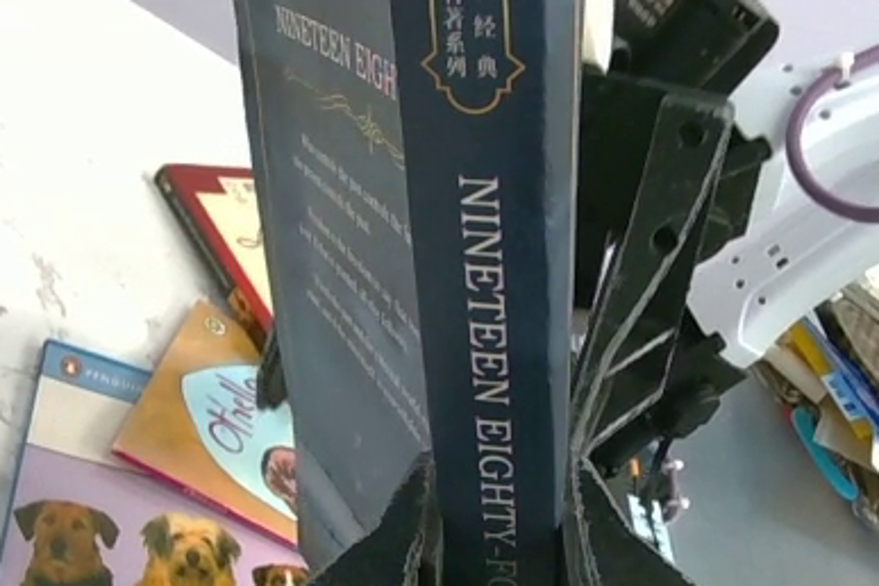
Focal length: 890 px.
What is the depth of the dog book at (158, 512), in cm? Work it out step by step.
True span ≈ 10.8 cm
Opposite edges: (14, 484), (253, 532)
Span in pixels = sqrt((253 - 14)^2 + (532 - 484)^2) = 244 px
Depth = focal length * true span / span in pixels = 890 * 10.8 / 244 = 39.4 cm
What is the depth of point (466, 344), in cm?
9.6
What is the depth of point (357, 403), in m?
0.161
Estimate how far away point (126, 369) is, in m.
0.451
